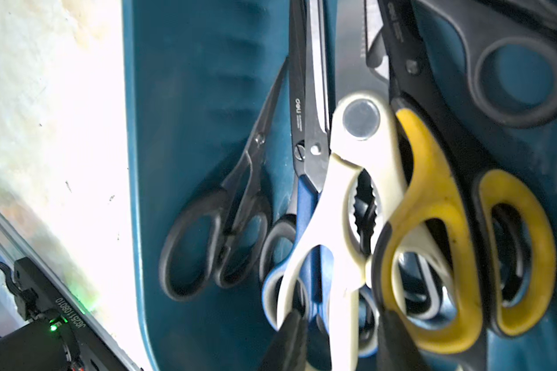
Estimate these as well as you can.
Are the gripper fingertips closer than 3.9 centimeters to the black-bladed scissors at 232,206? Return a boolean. False
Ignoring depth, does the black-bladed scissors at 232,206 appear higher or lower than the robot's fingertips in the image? Higher
